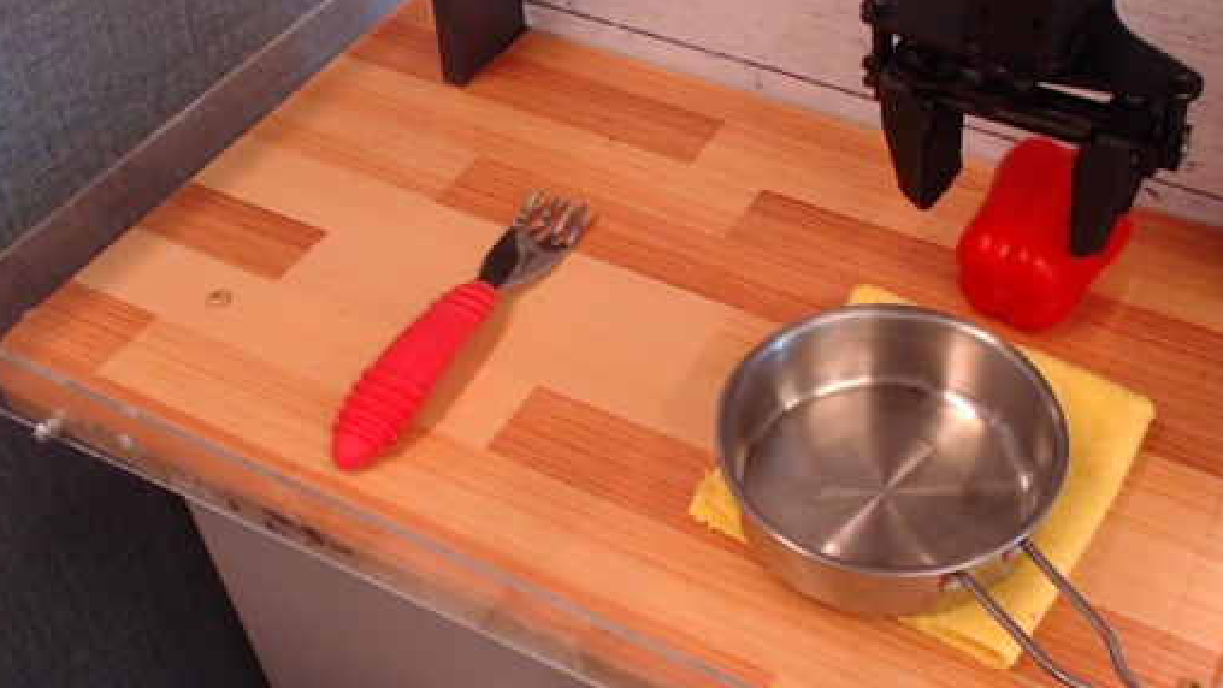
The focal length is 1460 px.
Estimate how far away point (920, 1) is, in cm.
44.2
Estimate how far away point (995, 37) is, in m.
0.412
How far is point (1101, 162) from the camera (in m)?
0.419
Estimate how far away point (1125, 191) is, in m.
0.423
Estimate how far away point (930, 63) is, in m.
0.447
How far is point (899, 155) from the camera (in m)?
0.461
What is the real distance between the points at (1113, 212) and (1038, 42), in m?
0.058
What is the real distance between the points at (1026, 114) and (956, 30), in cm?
3.2
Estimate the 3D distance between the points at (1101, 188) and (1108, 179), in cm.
0.5
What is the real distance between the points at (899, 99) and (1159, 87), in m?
0.078
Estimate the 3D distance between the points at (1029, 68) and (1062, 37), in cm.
1.4
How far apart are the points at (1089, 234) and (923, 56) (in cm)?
7.3
